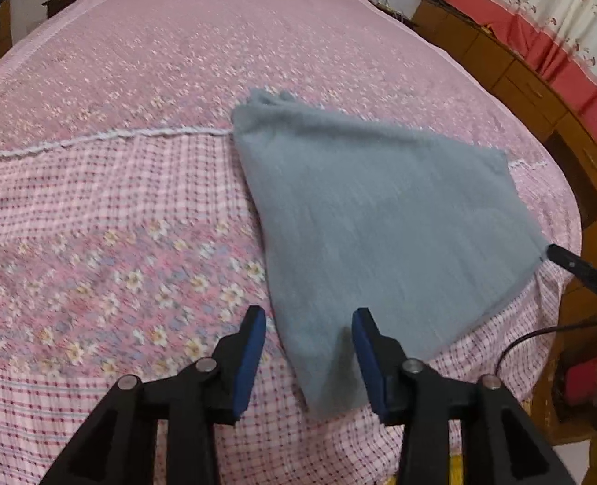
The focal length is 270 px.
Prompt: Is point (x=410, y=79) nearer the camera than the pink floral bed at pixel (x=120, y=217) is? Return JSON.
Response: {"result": false}

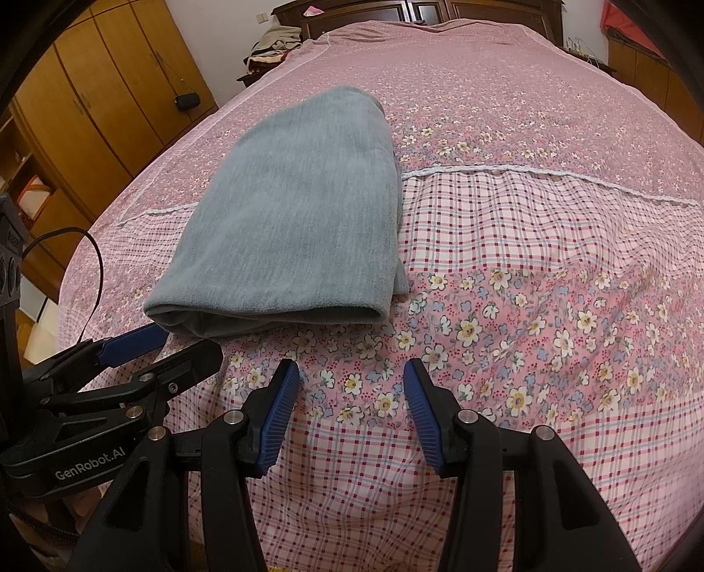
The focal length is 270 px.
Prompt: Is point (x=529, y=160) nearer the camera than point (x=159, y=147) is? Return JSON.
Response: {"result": true}

